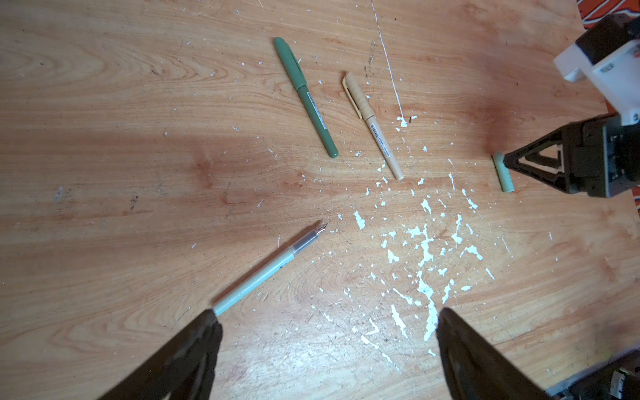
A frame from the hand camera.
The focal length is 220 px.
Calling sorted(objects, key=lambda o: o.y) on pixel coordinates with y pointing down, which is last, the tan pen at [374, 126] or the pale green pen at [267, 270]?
the pale green pen
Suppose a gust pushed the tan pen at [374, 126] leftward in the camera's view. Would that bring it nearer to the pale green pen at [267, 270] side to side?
yes
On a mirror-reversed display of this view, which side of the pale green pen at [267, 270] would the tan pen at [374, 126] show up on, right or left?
left
